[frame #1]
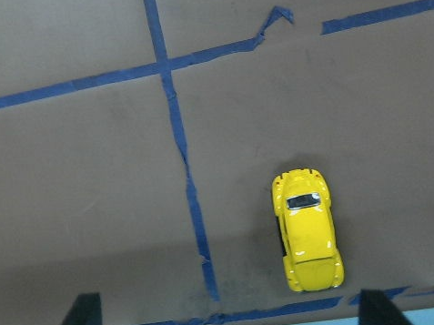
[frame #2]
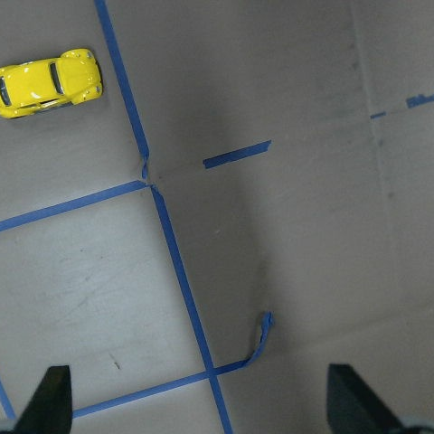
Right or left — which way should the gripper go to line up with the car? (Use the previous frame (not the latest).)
Right.
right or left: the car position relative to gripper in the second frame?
Left.
